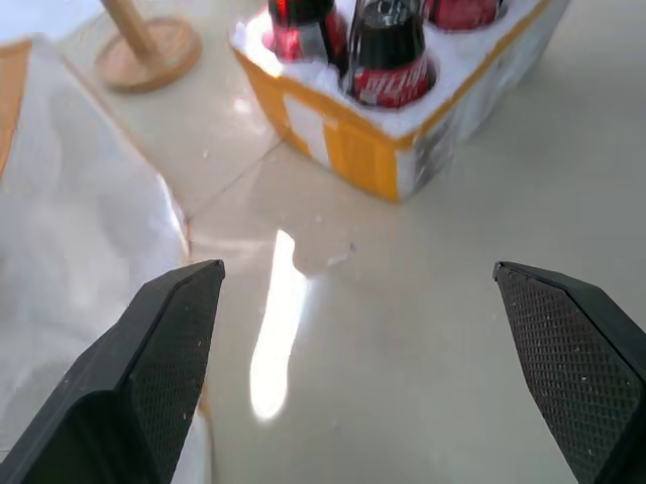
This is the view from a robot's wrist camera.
Report the depth value at the surface at (439, 29). I need it in centimetres.
28 cm.

I'm trying to figure out if the surface at (374, 67) or the surface at (284, 226) is closer to the camera. Which?
The surface at (374, 67).

How far away from the viewer does the surface at (279, 207) sit? I need it in centimetres.
35 cm.

is the surface at (478, 71) closer than 40 cm to the camera
(Y/N)
Y.

The surface at (400, 28) and the surface at (432, 168): which of them is farther from the lens?
The surface at (432, 168).

